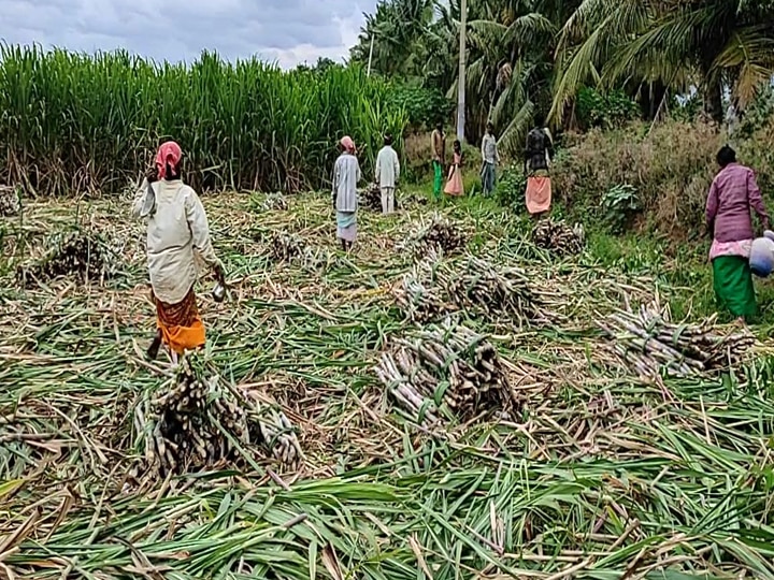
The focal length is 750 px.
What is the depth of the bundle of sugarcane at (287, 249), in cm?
685.5
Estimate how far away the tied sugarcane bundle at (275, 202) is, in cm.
1015.6
